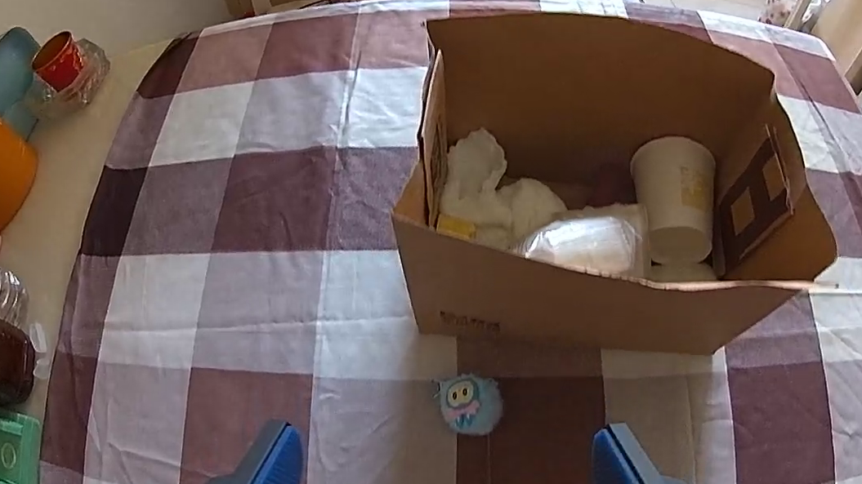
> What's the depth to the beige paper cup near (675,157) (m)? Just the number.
0.349
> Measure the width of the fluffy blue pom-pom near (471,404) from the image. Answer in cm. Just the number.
4.3
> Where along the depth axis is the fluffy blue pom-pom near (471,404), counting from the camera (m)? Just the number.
0.327
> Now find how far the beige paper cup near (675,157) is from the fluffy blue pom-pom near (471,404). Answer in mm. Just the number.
239
